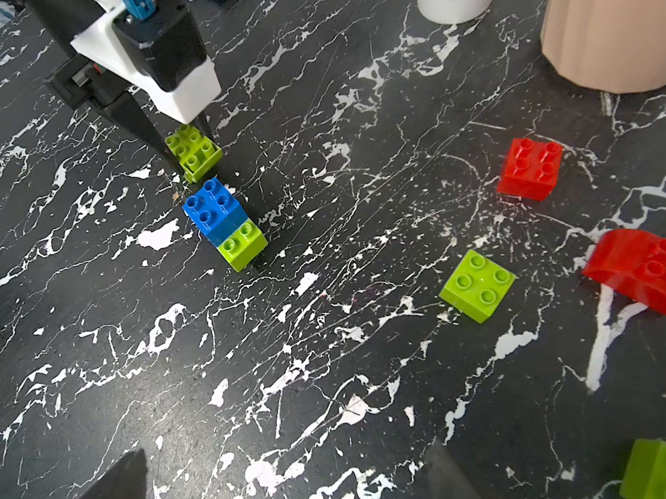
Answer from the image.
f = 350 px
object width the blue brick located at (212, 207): 3.7 centimetres
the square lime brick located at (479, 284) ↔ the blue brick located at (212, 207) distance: 18.2 centimetres
